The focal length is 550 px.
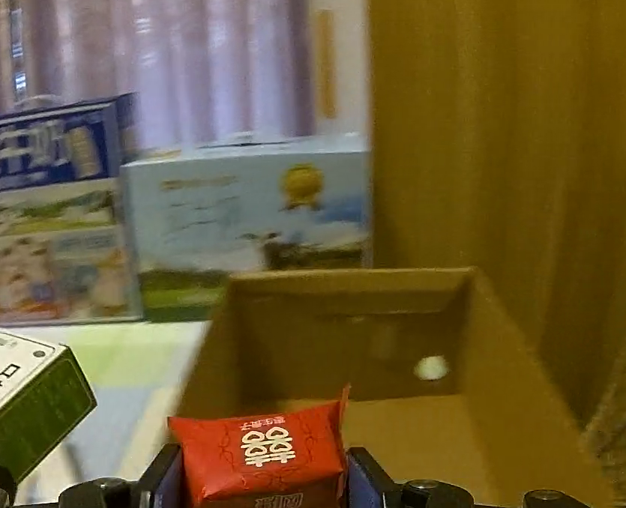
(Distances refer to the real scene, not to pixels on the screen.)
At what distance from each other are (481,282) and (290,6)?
121.0 centimetres

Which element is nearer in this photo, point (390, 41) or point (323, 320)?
point (323, 320)

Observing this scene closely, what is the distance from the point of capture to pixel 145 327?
660 mm

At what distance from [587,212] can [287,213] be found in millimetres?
498

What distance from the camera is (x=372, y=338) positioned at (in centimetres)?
48.4

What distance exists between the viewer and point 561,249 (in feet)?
2.722

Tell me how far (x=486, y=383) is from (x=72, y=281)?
49.4cm

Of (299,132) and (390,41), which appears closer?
(390,41)

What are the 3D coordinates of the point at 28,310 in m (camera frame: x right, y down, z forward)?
(-0.366, 0.066, 0.656)

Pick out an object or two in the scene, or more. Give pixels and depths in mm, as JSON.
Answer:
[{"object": "red wrapped candy", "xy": [262, 459], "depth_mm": 127}, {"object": "open cardboard box", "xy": [513, 405], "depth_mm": 354}]

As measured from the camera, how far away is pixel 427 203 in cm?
78.7

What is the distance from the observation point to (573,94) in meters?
0.750

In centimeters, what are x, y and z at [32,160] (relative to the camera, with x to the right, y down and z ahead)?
(-32.3, -11.7, 59.4)

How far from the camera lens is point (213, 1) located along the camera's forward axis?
141.6 centimetres

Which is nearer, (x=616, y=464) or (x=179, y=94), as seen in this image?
(x=616, y=464)

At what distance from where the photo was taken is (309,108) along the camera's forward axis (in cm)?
151.2

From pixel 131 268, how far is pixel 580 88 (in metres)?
0.679

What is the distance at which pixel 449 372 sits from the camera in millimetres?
499
